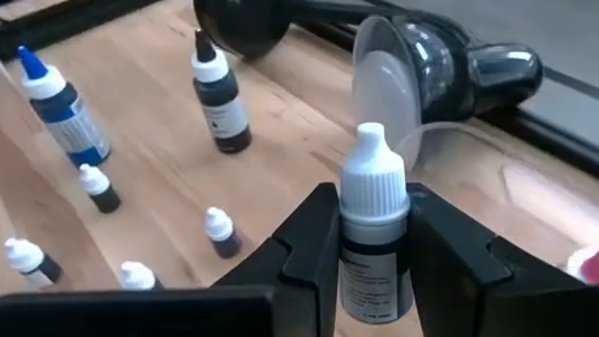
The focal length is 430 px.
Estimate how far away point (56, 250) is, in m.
0.329
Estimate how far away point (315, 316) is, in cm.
6.1
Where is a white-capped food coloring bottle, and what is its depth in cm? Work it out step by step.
Position in the image: (371, 242)
Edge pixels: (375, 122), (375, 323)
Span in the image = 323 - 122 = 201 px
Physical span ≈ 4.9 cm
Depth = focal length · physical span / span in the image = 430 · 4.9 / 201 = 10.5 cm
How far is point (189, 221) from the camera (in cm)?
34.2
